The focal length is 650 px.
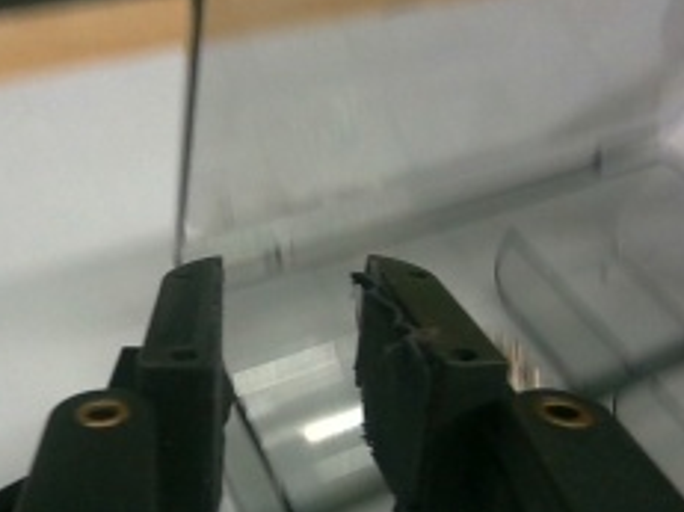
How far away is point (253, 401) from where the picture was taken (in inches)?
7.78

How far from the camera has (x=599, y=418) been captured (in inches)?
2.81

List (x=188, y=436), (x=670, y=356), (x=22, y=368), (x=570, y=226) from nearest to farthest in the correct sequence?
(x=188, y=436), (x=22, y=368), (x=670, y=356), (x=570, y=226)

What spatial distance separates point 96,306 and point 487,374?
0.560 feet

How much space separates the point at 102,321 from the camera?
207 millimetres

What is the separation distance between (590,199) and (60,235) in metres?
0.220

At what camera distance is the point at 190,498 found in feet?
0.222

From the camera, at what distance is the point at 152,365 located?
2.59 inches

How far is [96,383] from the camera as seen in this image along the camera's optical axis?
0.192m

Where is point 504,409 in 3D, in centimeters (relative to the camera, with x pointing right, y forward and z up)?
(1.7, 7.2, -1.7)

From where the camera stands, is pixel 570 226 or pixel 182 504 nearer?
pixel 182 504

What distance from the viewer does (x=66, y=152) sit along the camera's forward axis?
0.260 metres

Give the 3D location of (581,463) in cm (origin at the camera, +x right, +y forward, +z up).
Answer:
(2.2, 6.4, -2.0)

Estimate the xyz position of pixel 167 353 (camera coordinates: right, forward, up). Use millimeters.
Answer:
(-19, 68, -11)

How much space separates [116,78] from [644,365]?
25.1cm

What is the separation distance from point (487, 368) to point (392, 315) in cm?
1.6

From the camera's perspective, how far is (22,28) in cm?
35.3

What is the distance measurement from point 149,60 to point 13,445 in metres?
0.210

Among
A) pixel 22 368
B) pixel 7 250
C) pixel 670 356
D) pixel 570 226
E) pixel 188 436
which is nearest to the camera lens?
pixel 188 436

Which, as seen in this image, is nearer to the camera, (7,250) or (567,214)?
(7,250)

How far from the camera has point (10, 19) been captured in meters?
0.358

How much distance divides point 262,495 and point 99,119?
18.6 centimetres
